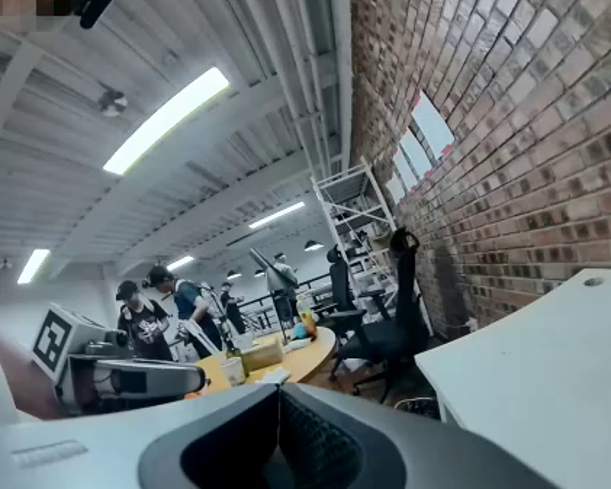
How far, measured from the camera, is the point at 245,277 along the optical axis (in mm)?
4396

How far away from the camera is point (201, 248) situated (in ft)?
14.634

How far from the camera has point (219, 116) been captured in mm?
2057

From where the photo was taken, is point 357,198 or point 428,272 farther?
point 357,198

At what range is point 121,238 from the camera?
336.8 centimetres

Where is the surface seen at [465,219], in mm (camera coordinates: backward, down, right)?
(-1044, -149, 837)

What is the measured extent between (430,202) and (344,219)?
1057 millimetres

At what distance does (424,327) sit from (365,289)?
1032 millimetres

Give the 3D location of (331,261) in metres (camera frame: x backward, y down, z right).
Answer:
(-2.497, 0.195, 0.300)

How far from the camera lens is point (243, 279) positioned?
4.393m

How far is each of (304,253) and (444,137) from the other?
3766mm

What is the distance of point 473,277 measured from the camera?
1103 millimetres

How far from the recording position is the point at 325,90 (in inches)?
90.46

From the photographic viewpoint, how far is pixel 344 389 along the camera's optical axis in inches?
64.04

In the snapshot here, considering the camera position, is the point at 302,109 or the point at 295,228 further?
the point at 295,228

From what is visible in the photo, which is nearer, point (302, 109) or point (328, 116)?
point (302, 109)

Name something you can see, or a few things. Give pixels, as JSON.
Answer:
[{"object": "round table", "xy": [283, 351]}]

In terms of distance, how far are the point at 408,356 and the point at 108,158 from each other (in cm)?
259.4
